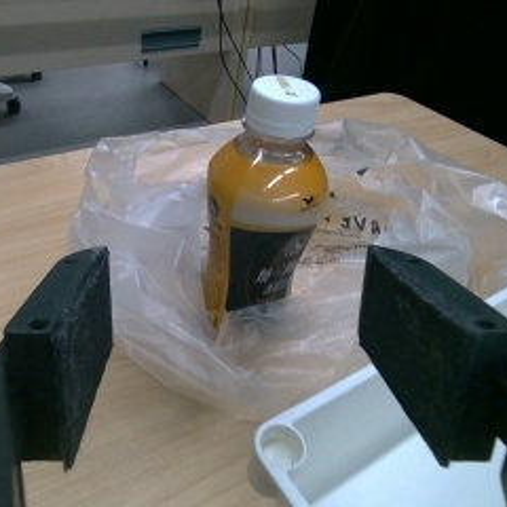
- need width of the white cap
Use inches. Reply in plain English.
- The white cap measures 1.1 inches across.
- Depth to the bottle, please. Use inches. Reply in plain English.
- The bottle sits 7.8 inches from the camera.
